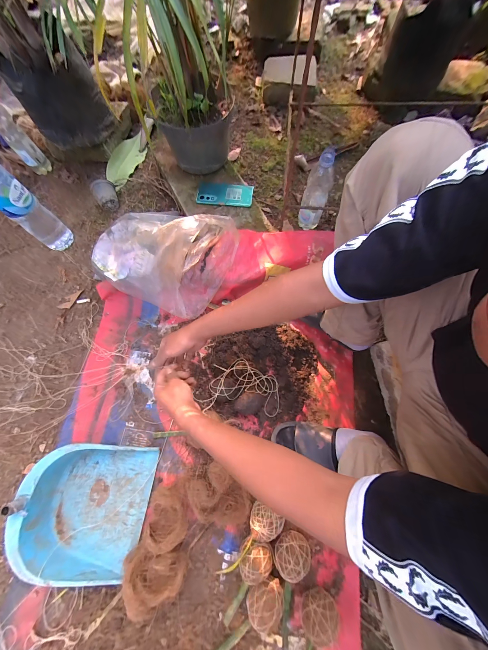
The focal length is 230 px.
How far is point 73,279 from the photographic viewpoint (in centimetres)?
71.4

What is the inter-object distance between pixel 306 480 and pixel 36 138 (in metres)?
1.246

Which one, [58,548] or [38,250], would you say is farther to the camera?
[38,250]

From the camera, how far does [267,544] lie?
473mm

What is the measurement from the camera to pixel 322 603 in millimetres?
432

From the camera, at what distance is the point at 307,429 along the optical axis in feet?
1.735

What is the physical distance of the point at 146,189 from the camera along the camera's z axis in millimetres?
782

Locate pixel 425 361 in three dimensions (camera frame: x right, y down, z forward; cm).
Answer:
(31.8, 6.3, 40.7)

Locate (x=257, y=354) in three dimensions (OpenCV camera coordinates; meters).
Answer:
(0.036, 0.080, 0.621)

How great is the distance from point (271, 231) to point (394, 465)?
0.593 meters

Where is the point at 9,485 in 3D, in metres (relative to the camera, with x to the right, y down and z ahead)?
(-0.562, 0.385, 0.556)

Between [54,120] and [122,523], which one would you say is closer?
[122,523]

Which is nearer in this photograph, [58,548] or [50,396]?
[58,548]

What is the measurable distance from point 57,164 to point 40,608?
4.038 ft

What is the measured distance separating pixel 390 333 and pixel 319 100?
3.544 ft

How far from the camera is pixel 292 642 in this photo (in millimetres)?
462

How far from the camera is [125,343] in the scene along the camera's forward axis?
649 millimetres

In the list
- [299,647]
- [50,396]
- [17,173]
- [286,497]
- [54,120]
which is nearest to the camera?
[286,497]

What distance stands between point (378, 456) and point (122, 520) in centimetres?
55.3

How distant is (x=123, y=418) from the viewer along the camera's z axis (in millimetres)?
586

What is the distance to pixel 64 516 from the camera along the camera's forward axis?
525 mm

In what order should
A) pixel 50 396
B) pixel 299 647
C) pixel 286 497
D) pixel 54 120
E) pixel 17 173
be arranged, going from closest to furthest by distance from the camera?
1. pixel 286 497
2. pixel 299 647
3. pixel 50 396
4. pixel 54 120
5. pixel 17 173

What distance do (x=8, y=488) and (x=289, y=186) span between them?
1.160 m
